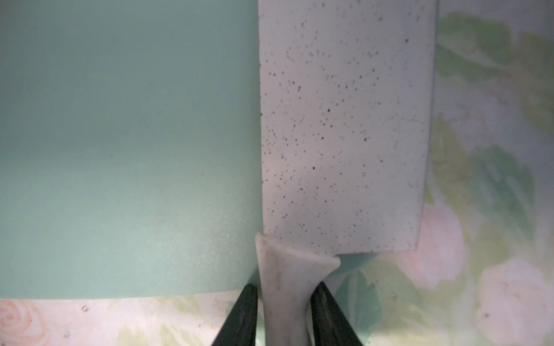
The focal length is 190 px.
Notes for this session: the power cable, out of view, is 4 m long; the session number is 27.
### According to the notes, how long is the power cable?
4 m

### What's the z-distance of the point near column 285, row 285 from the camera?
Somewhere near 80 mm.

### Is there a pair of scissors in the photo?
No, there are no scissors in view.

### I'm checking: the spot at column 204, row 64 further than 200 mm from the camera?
No.

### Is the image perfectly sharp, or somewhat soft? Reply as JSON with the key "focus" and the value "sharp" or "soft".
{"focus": "soft"}

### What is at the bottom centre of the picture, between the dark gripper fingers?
It is a pale, whitish piece that flares out at its top end.

